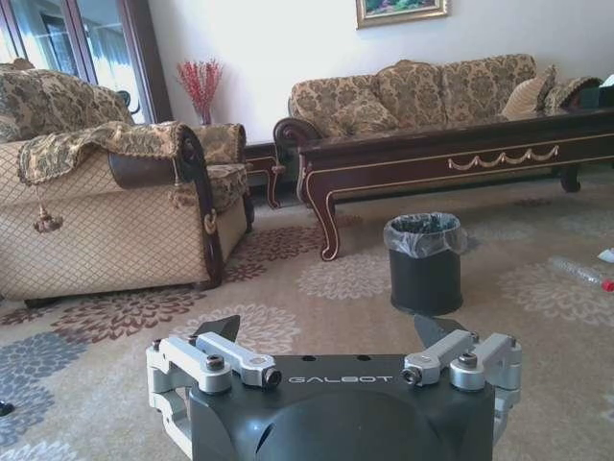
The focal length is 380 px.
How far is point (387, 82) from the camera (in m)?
3.202
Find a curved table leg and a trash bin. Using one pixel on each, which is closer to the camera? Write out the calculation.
Curved table leg: at (570, 182), depth ≈ 231.5 cm
Trash bin: at (427, 242), depth ≈ 107.6 cm
Compare the depths: 107.6 < 231.5
Closer to the camera: trash bin
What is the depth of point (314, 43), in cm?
337.6
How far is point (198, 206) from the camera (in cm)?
148.9
